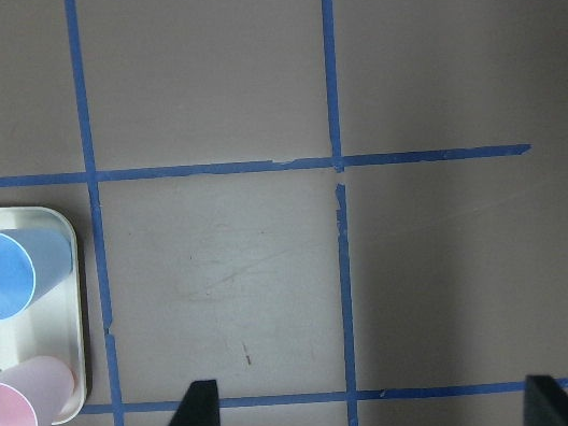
fingertips to the IKEA cup @ (10, 271) (metres):
0.438
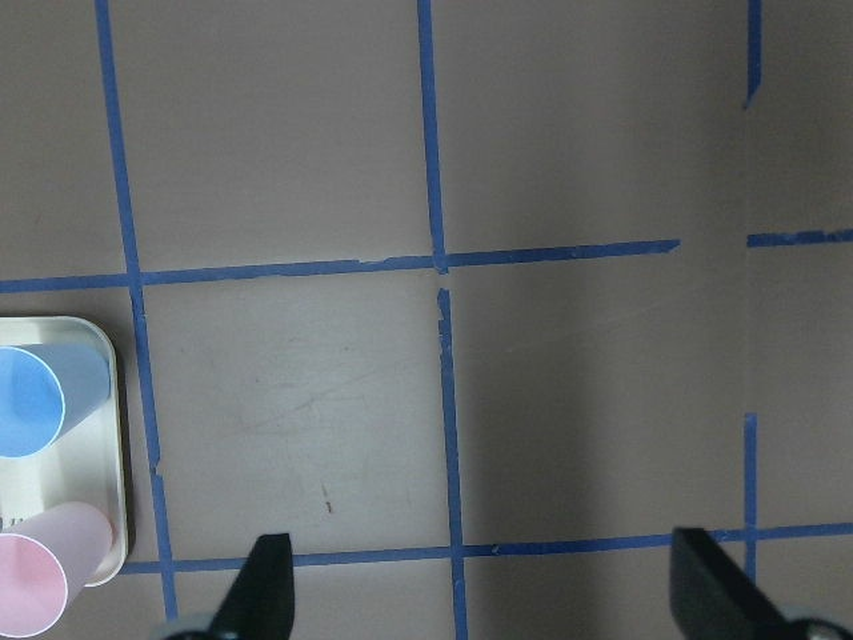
fingertips to the IKEA cup @ (60, 386) (metres):
0.356
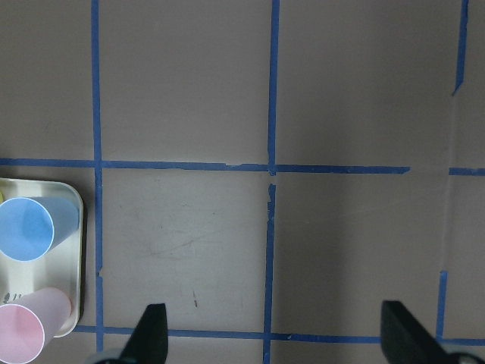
fingertips to the IKEA cup @ (35, 224) (metres):
0.425
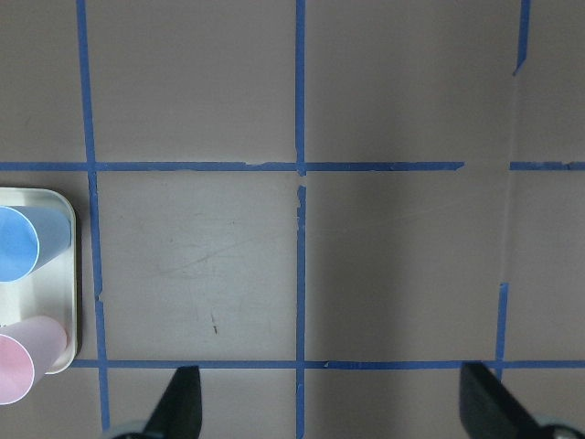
fingertips to the IKEA cup @ (35, 233) (metres):
0.363
